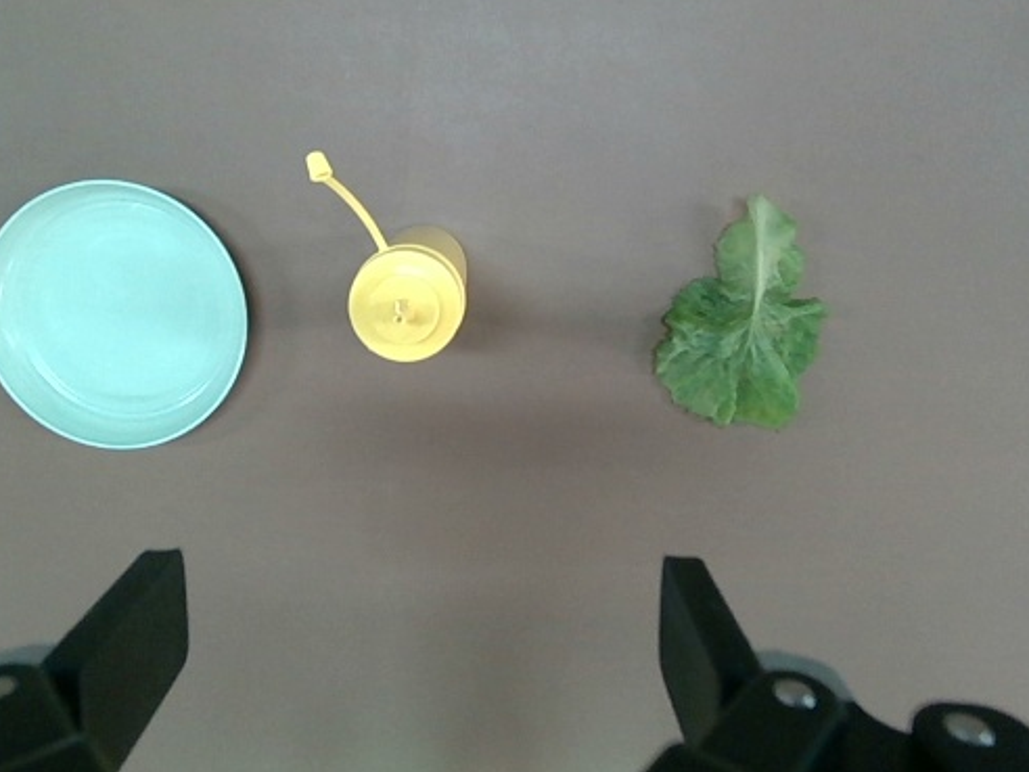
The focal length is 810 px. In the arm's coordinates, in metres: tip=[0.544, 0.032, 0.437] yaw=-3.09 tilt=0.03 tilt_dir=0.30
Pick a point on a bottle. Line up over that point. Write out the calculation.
Bottle: pixel (406, 298)
Where the gripper would land: (478, 290)
Gap right in the picture ≈ -0.034 m
Gap up in the picture ≈ 0.019 m
Picture right, in the arm's axes = (cos(yaw), sin(yaw)) = (cos(-3.09), sin(-3.09)) = (-0.999, -0.052)
Picture up, in the arm's axes = (-sin(yaw), cos(yaw)) = (0.052, -0.999)
Move = gap right × picture right + gap up × picture up = -0.034 × (-0.999, -0.052) + 0.019 × (0.052, -0.999) = (0.035, -0.017) m
New position = tip + move = (0.544, 0.032) + (0.035, -0.017) = (0.579, 0.015) m
Length of the move = √(0.035² + (-0.017)²) = 0.039 m
Lined up to begin with (within 0.02 m)? 0.039 ≥ 0.02, so no
